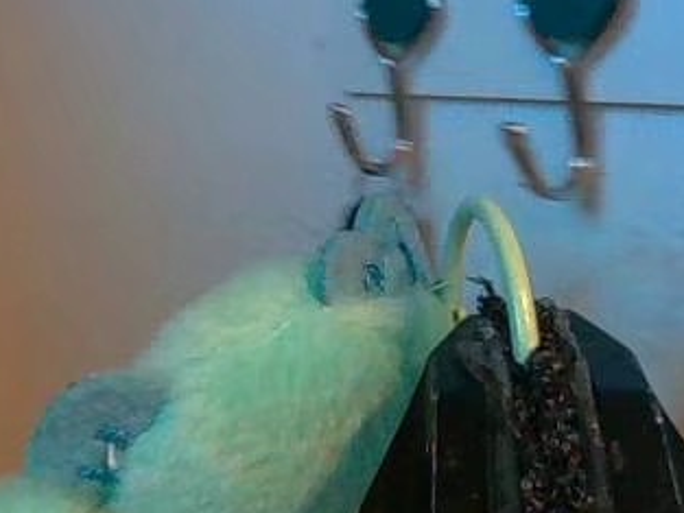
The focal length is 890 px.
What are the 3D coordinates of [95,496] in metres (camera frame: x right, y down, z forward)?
(-0.029, 0.028, 0.108)

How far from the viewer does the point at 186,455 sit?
4.17 inches

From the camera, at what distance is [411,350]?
0.368 ft

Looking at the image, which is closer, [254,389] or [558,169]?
[254,389]

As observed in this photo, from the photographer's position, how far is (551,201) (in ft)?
0.496

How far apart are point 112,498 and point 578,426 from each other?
0.186ft

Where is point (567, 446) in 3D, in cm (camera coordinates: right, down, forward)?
(2.0, 1.7, 7.8)

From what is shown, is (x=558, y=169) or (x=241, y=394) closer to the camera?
(x=241, y=394)

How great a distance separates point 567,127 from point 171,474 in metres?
0.085

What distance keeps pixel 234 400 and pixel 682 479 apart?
0.054 meters

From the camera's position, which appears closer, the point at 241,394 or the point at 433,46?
the point at 241,394

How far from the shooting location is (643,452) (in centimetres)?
7.8

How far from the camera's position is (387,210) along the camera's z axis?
0.169m

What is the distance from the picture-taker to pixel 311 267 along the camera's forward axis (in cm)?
13.1

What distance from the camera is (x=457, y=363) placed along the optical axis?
3.53 inches

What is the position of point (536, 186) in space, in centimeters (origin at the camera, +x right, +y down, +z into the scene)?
(3.4, -1.2, 15.4)

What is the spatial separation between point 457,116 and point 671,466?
98 millimetres

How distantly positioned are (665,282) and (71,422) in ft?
0.293

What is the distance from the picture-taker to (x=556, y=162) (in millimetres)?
150

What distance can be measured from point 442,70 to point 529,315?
8.1cm

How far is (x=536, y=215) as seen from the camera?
0.154 metres
